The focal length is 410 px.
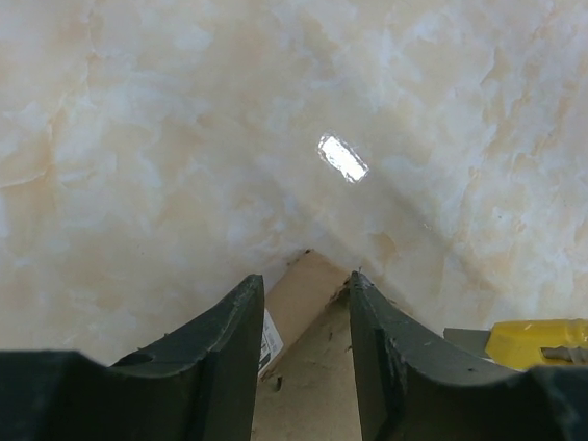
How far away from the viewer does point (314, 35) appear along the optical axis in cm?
24.7

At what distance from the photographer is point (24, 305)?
22.6 cm

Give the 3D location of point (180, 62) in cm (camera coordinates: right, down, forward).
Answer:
(-6.5, -9.0, 23.6)

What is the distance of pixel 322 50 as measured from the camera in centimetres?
24.8

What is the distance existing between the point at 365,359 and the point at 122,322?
0.179 metres

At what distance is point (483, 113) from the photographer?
26.6 centimetres

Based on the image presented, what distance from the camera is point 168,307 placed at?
238 mm

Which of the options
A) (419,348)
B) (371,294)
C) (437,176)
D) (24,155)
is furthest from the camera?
(437,176)

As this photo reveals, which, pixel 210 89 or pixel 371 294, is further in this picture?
pixel 210 89

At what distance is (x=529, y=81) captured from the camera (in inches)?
10.67

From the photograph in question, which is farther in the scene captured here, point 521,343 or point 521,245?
point 521,245

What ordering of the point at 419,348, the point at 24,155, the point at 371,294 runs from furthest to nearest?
the point at 24,155
the point at 371,294
the point at 419,348

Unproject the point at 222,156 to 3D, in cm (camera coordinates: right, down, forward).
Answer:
(-4.2, -3.7, 24.1)

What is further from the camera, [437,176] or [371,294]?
[437,176]

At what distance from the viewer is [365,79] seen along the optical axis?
25.3cm

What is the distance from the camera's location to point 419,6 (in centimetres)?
25.7

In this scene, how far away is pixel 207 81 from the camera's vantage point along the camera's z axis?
0.782ft

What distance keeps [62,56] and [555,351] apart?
0.877 feet

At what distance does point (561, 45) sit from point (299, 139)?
0.638 ft

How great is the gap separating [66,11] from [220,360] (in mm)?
233

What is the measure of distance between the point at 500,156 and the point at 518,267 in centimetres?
7.7

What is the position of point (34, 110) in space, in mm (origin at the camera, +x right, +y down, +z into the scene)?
(-142, -60, 225)

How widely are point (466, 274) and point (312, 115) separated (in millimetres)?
145
